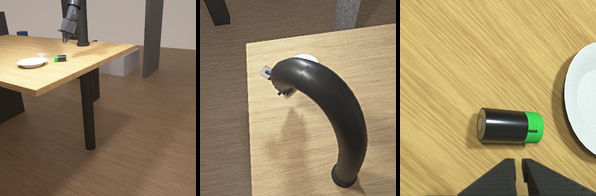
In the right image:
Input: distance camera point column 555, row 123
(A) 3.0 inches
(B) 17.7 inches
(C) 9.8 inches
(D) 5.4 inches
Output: (C)
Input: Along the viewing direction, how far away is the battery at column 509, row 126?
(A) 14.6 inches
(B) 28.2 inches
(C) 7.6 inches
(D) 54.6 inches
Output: (C)
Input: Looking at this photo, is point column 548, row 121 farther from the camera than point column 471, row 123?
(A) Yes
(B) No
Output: (A)
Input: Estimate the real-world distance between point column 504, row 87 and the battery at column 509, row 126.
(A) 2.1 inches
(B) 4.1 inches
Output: (A)
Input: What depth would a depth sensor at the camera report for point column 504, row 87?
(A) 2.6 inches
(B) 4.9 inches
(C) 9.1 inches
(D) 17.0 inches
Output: (C)
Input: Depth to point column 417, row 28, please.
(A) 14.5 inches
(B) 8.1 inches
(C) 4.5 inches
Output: (B)
